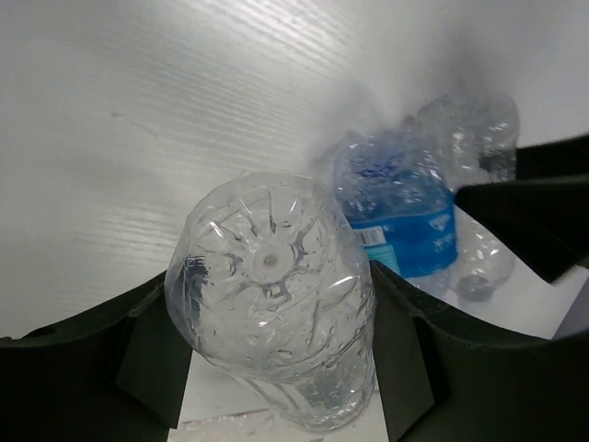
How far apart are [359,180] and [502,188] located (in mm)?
91

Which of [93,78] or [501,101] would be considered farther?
[501,101]

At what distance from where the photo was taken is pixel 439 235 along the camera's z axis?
0.763ft

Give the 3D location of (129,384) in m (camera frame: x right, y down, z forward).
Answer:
(-0.038, 0.036, 0.081)

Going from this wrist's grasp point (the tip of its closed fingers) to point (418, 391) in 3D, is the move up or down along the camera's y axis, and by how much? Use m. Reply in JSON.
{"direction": "down", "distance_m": 0.021}

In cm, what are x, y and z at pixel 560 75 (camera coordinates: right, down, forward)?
(24.5, -14.0, 33.2)

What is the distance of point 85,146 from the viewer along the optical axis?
6.27 inches

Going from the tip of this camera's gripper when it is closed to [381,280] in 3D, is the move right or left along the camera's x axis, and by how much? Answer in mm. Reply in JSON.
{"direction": "right", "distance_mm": 33}

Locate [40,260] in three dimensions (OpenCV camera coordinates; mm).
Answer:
(-121, 16, 168)

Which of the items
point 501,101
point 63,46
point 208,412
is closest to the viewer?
point 63,46

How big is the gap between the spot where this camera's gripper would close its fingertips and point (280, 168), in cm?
8.1

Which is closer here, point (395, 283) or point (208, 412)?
point (395, 283)

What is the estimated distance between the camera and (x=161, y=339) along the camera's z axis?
100 mm

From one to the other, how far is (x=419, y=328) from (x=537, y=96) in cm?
34.2

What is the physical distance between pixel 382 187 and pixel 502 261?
0.167 m

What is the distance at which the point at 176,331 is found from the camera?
0.370 feet

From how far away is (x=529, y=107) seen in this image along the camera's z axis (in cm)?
32.6

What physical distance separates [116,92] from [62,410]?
137 mm

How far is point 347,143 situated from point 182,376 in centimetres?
16.9

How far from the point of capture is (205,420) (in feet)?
0.877

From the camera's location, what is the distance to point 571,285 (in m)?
0.592

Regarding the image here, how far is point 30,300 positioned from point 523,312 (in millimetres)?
585

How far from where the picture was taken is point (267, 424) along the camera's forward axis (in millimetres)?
308

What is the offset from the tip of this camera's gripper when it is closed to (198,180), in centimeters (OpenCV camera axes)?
(-4.7, -4.1, 4.2)

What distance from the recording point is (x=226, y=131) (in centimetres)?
18.9

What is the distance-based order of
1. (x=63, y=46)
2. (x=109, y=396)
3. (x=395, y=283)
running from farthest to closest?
(x=63, y=46) > (x=395, y=283) > (x=109, y=396)

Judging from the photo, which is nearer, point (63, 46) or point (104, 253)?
point (63, 46)
